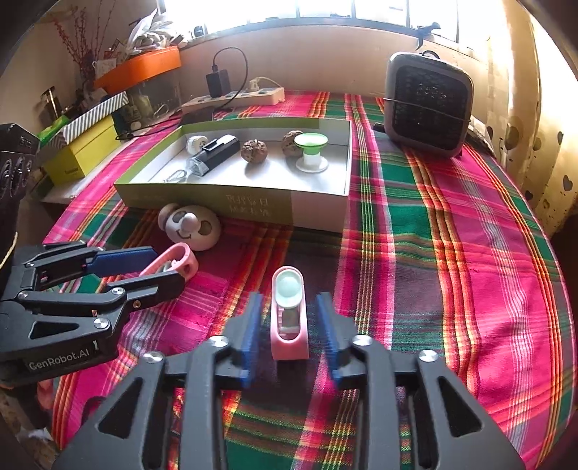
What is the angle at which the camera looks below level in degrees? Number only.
49
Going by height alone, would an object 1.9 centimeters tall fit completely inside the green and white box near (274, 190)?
yes
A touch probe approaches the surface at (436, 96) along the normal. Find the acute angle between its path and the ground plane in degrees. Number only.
7
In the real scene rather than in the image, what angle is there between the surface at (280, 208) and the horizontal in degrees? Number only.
89
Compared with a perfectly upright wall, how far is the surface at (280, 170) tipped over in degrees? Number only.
89
